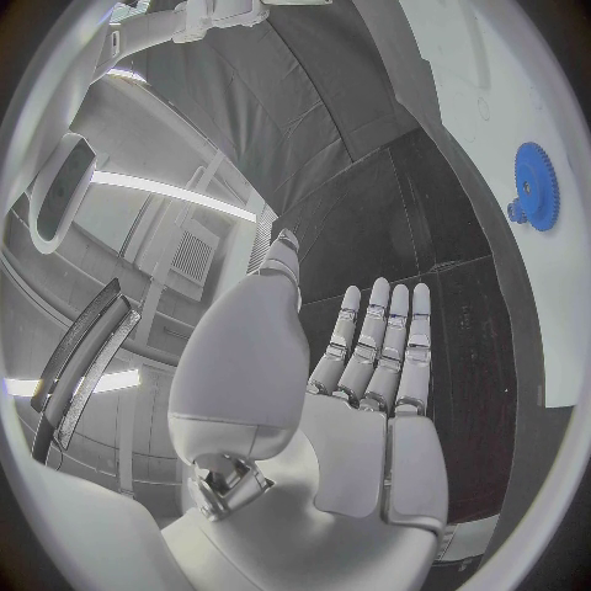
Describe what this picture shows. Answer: A fisheye view shows a white robotic hand with its fingers extended over a dark floor, with a blue gear on a white surface to the right and a room with strip lights to the left.
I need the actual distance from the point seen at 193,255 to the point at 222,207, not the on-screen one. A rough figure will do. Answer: 0.6 m
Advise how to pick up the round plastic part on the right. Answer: Grip it gently by its opposite edges.
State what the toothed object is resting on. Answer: The blue gear is on a white surface.
